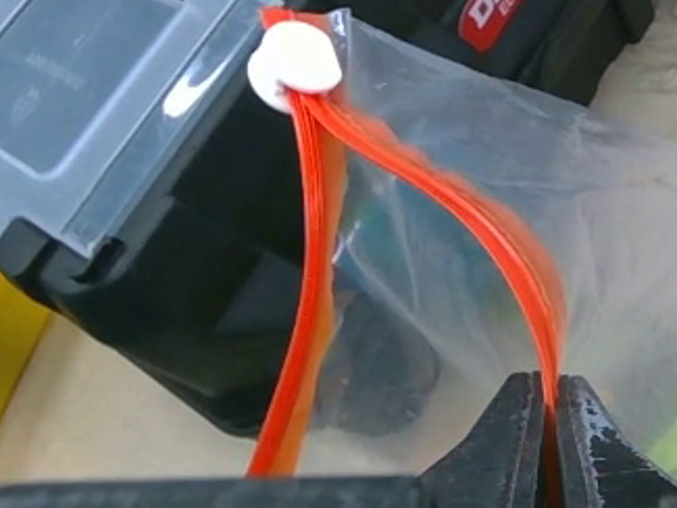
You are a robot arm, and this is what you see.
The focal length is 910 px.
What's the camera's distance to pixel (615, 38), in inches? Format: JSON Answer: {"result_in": 17.3}
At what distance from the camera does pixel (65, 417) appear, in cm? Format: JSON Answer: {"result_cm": 57.2}
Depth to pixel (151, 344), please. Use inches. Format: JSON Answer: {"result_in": 12.5}
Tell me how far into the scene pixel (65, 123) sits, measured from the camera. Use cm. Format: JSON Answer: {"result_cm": 33.2}
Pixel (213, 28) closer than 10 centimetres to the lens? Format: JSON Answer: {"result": false}
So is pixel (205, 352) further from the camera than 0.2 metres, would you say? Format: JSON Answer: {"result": true}
